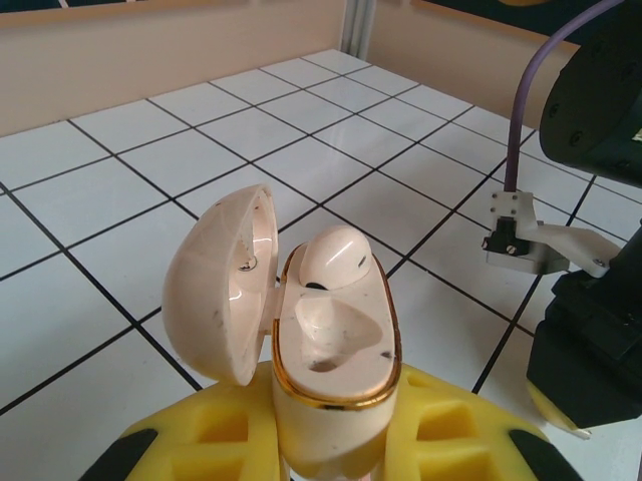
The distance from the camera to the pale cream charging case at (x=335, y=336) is 75 mm.
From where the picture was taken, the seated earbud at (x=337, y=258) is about 82 mm away.
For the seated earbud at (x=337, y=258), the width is 15 mm.
